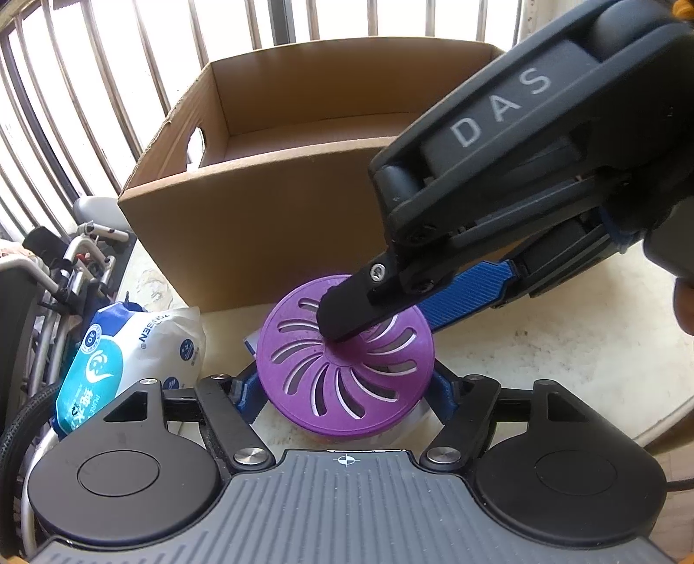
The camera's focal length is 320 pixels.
Operator: Does the point at (x=404, y=27) or the point at (x=132, y=205) sit farther from the camera? Reply in plain English.
Robot: The point at (x=404, y=27) is more distant.
Operator: How far is it from the point at (x=312, y=161) over to the point at (x=310, y=352)? Reply in plain English.
Robot: 7.7 cm or so.
Operator: Measure the straight-line distance from the point at (x=140, y=147) to the point at (x=132, y=205). Reply in plain English.
Robot: About 73.9 cm.
Operator: Let me know the depth of the point at (x=312, y=161). Reply in plain English.
Robot: Looks like 12.8 cm.
Operator: Looking at this photo, is the point at (x=310, y=352) farther from the camera than the point at (x=140, y=147)? Yes or no?
Robot: No
